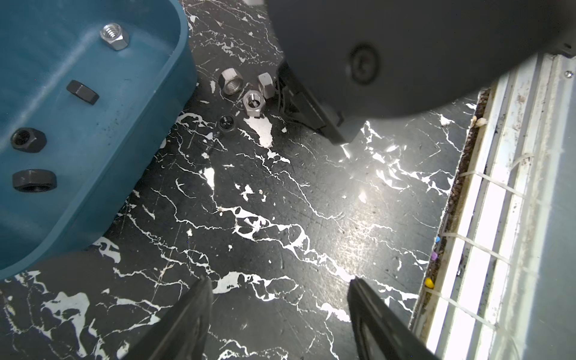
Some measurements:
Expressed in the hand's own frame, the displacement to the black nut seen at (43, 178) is 22 cm to the left, 0 cm up and 10 cm forward.
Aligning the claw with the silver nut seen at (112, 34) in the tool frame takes 19 cm to the left and 12 cm up.
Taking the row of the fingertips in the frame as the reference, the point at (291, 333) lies below it.
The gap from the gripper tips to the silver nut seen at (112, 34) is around 30 cm.
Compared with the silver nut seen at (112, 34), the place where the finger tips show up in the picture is lower.
